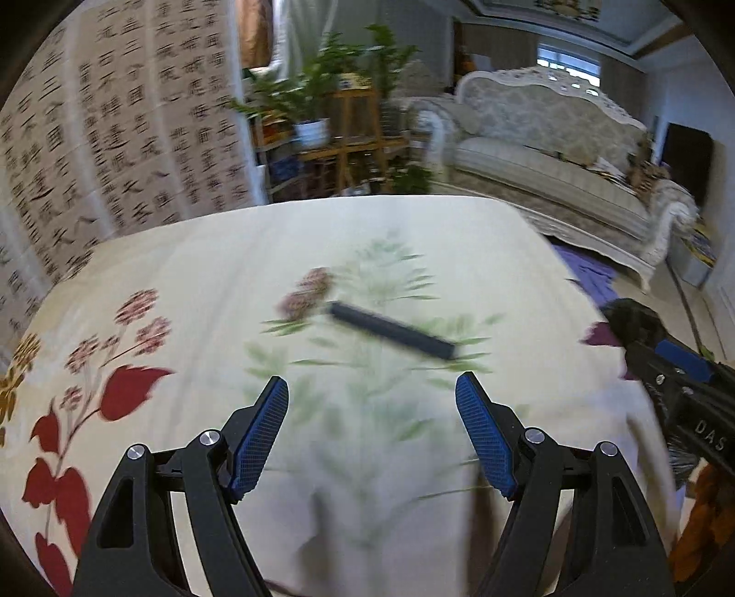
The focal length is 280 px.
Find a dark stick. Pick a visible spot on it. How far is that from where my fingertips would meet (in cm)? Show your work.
Where the fingertips would meet: at (370, 382), depth ≈ 13.1 cm
Dark stick: at (392, 329), depth ≈ 18.8 cm
Ahead = object depth - fingertip depth = 18.8 - 13.1 = 5.7 cm
Right of the fingertips ≈ 1.4 cm
Down from the fingertips ≈ -2.1 cm
Straight-line distance = √(ahead² + right² + down²) = √(5.7² + 1.4² + (-2.1)²) = 6.2 cm
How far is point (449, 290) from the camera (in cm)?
22.3
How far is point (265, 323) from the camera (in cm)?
20.2
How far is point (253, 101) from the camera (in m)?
0.945
